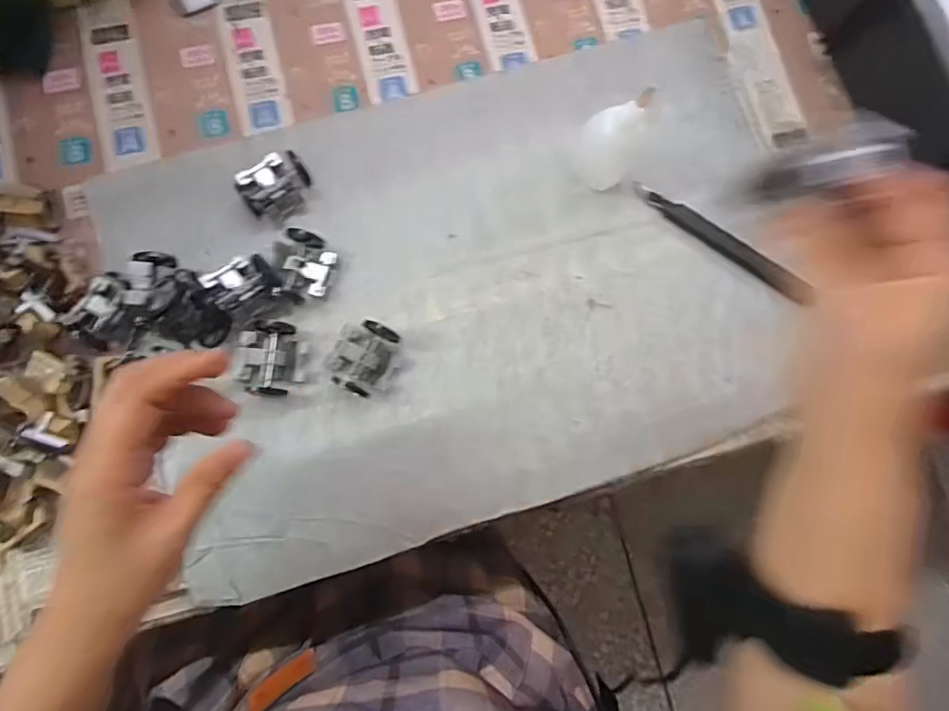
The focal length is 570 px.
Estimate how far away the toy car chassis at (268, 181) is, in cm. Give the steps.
Opposite edges: (244, 205), (306, 167)
Real size ≈ 5.1 cm
Apparent size = √((306 - 244)² + (205 - 167)²) = 73 px
Distance = focal length × real size / apparent size = 570 × 5.1 / 73 = 39.8 cm
